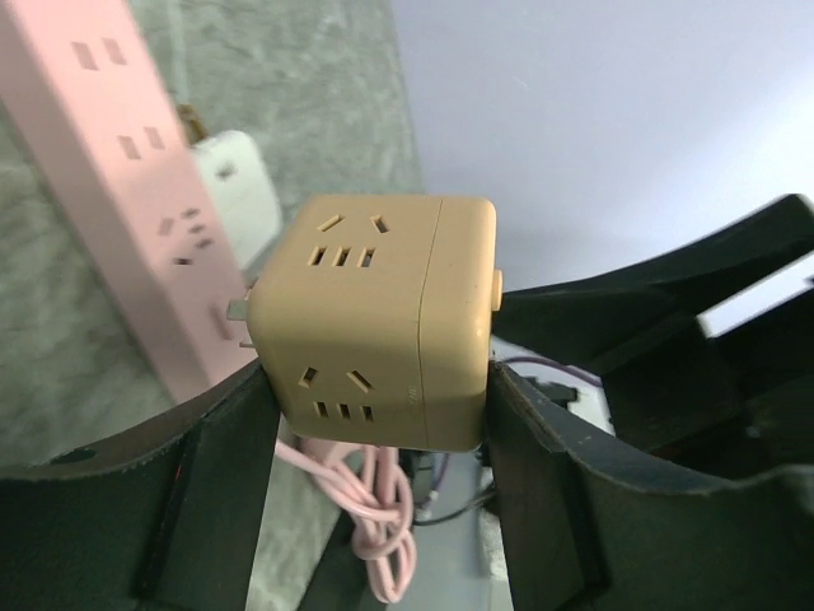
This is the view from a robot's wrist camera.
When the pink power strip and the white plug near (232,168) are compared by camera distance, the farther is the white plug.
